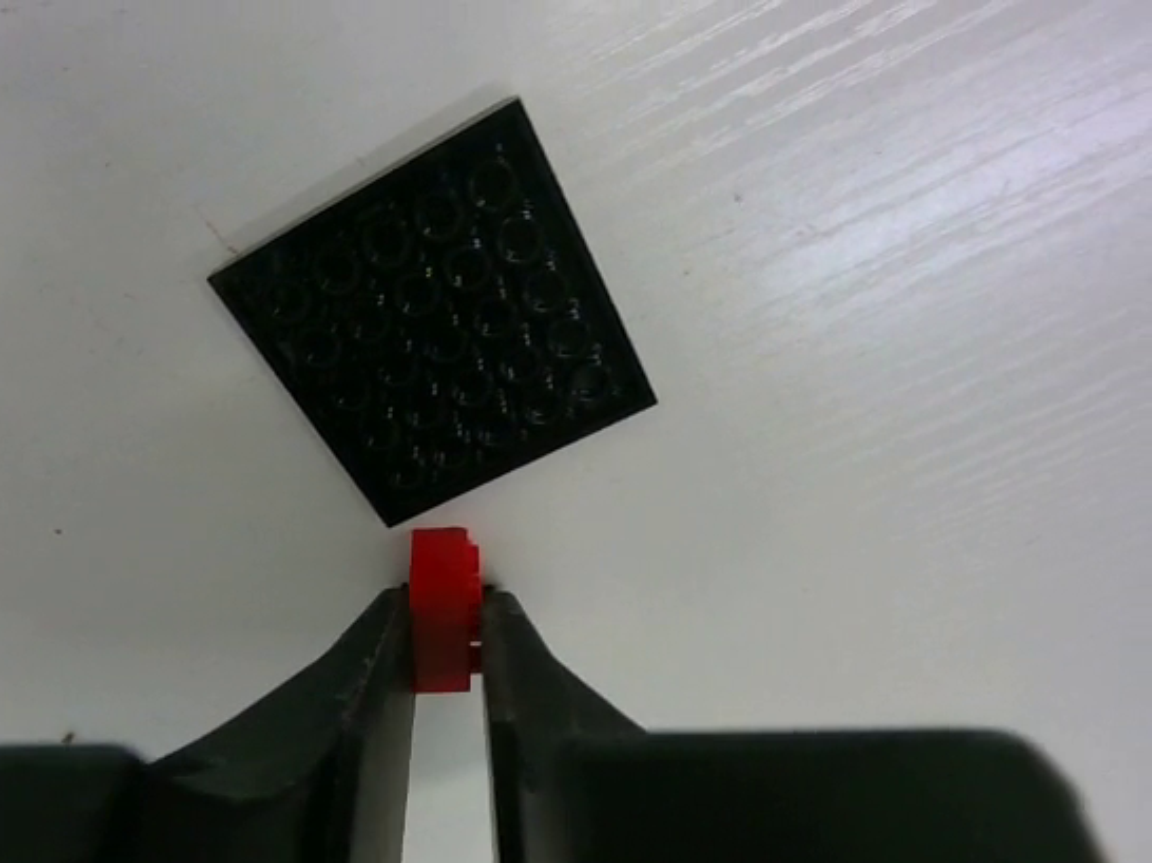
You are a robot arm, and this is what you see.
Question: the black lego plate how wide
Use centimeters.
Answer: 4.8 cm

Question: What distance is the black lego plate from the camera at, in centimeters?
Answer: 11.9 cm

